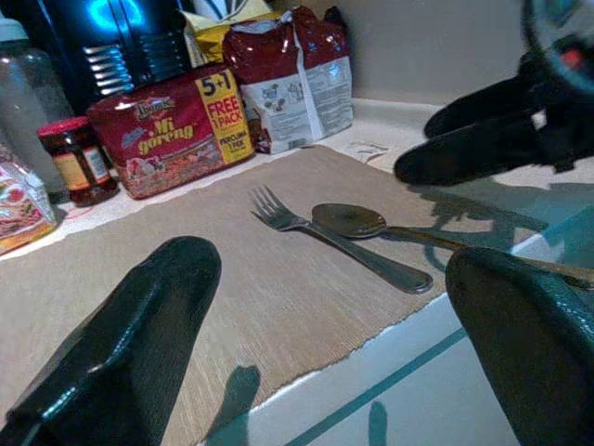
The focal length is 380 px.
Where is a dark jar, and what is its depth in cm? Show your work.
Position in the image: (69, 139)
Endpoints: (59, 121), (100, 202)
Size in pixels = √((100 - 59)² + (202 - 121)²) = 91 px
Physical size ≈ 10.7 cm
Depth = focal length · physical size / size in pixels = 380 · 10.7 / 91 = 44.7 cm
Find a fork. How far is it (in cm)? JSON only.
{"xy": [409, 279], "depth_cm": 23.4}
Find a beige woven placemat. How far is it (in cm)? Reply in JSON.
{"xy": [295, 306], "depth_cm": 23.5}
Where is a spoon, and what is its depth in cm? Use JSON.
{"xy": [349, 220], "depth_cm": 30.2}
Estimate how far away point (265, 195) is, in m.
0.396
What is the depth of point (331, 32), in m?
0.503
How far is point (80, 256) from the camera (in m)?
0.364
